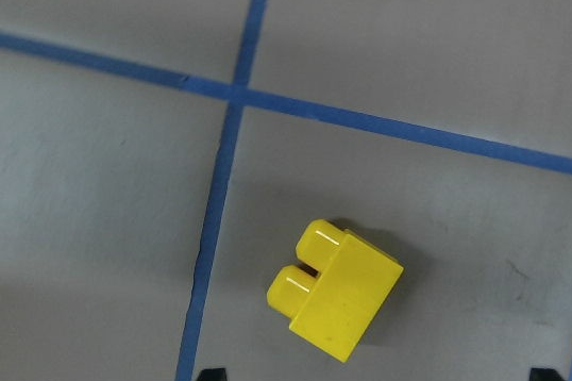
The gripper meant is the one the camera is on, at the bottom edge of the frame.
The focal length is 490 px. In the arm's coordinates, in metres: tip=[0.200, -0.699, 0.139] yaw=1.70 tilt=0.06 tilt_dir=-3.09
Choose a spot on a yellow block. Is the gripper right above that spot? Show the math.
Yellow block: at (330, 307)
Spot straight below the gripper: (365, 297)
Offset right in the image ≈ -0.019 m
Offset up in the image ≈ -0.006 m
Image right, in the arm's axes = (cos(yaw), sin(yaw)) = (cos(1.70), sin(1.70)) = (-0.129, 0.992)
Image up, in the arm's axes = (-sin(yaw), cos(yaw)) = (-0.992, -0.129)
Move = offset right × image right + offset up × image up = -0.019 × (-0.129, 0.992) + (-0.006) × (-0.992, -0.129) = (0.008, -0.018) m
New position = tip + move = (0.200, -0.699) + (0.008, -0.018) = (0.208, -0.717) m
Distance to move = √(0.008² + (-0.018)²) = 0.01970 m
Lined up (within 0.02 m)? 0.01970 < 0.02, so yes
